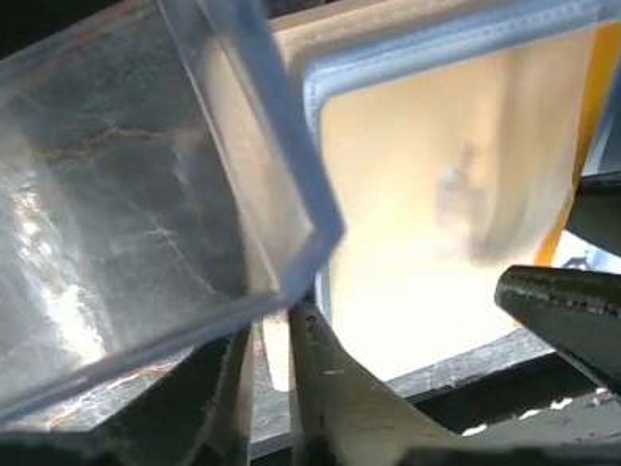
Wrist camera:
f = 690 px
I need to know which is nearer the camera, pixel x=54, y=284 or pixel x=179, y=54.
Answer: pixel x=179, y=54
What's the straight distance from pixel x=487, y=126 over to pixel x=73, y=265? I need it in inches.
Answer: 3.1 inches
Where along the depth axis is pixel x=382, y=162, counting from the camera? I need it in inches.
Answer: 4.8 inches
how far away is pixel x=54, y=284 from pixel x=366, y=59
I need it in inches.
Answer: 2.8 inches
Tell me the distance from the viewpoint to pixel x=125, y=148. I need it in inches.
Answer: 4.4 inches
Find the depth of pixel x=73, y=265. I need it in inches.
Answer: 5.0 inches
